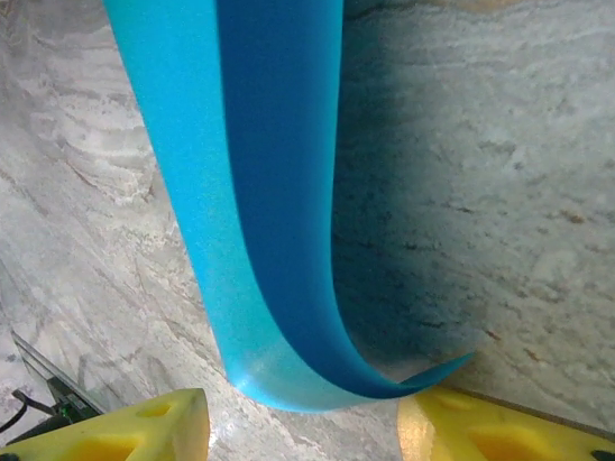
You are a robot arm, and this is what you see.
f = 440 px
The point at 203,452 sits 4 in from the camera.
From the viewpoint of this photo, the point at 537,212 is 3 in away.
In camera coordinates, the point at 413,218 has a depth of 3 in.
